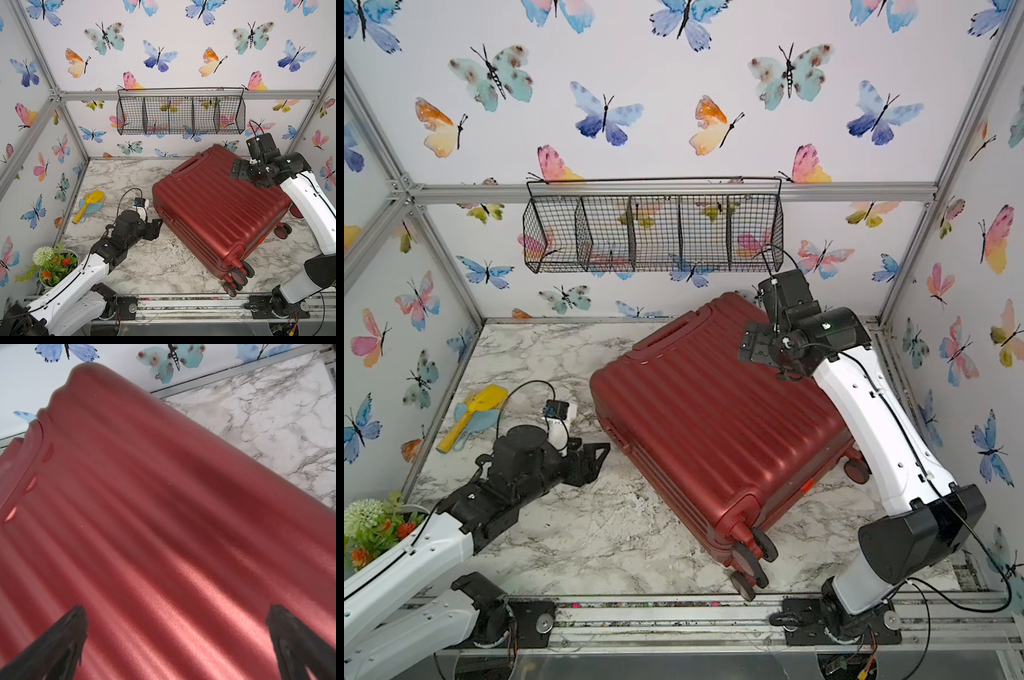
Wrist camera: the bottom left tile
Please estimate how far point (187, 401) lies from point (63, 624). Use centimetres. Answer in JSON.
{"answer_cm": 46.9}
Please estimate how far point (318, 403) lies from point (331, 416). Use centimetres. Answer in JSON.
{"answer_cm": 3.7}
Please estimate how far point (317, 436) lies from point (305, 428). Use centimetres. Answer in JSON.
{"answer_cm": 2.8}
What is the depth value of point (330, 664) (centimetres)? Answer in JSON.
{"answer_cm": 6.1}
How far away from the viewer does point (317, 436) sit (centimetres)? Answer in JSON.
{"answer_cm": 37.7}
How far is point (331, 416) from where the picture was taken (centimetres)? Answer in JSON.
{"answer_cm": 37.9}
